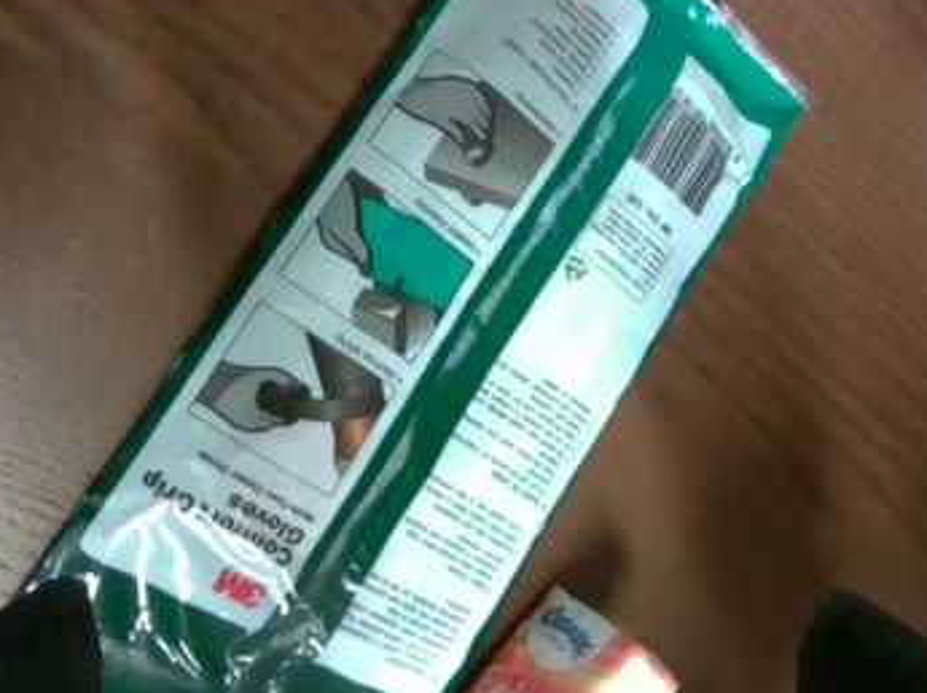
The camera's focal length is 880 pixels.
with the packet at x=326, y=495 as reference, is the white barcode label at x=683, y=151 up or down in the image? up
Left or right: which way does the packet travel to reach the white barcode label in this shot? right
